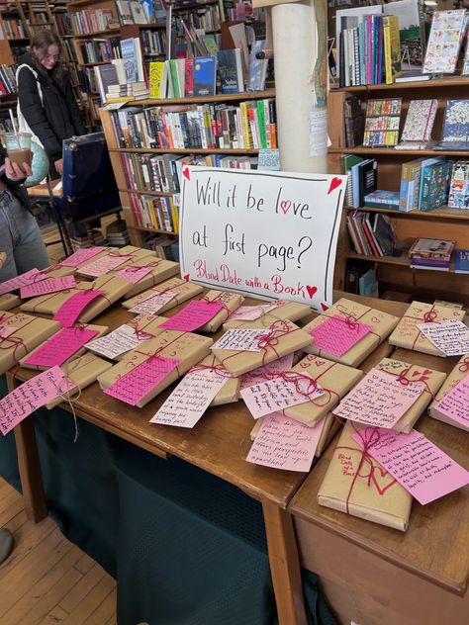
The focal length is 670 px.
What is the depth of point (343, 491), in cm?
101.1
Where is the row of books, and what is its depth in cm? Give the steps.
Position in the image: (198, 126)
Opposite edges: (115, 128), (275, 124)
Size in pixels = sqrt((275 - 115)^2 + (128 - 124)^2) = 160 px
True size: about 72.8 cm
Depth = focal length * true size / size in pixels = 670 * 72.8 / 160 = 304.9 cm
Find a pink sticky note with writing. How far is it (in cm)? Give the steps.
Position in the image: (285, 443)
Opposite edges: (250, 448), (319, 439)
Size in pixels = sqrt((319 - 250)^2 + (448 - 439)^2) = 70 px
True size: about 11.3 cm
Depth = focal length * true size / size in pixels = 670 * 11.3 / 70 = 108.2 cm
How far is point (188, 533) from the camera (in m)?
1.299
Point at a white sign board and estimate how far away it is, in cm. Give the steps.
Position in the image: (262, 231)
Opposite edges: (181, 216), (335, 247)
Size in pixels = sqrt((335 - 181)^2 + (247 - 216)^2) = 157 px
True size: about 38.5 cm
Depth = focal length * true size / size in pixels = 670 * 38.5 / 157 = 164.3 cm
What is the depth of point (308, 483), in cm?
105.7
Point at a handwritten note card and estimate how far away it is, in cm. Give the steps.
Position in the image: (379, 400)
Opposite edges: (332, 410), (423, 389)
Size in pixels = sqrt((423 - 332)^2 + (410 - 389)^2) = 93 px
True size: about 15.9 cm
Depth = focal length * true size / size in pixels = 670 * 15.9 / 93 = 114.5 cm
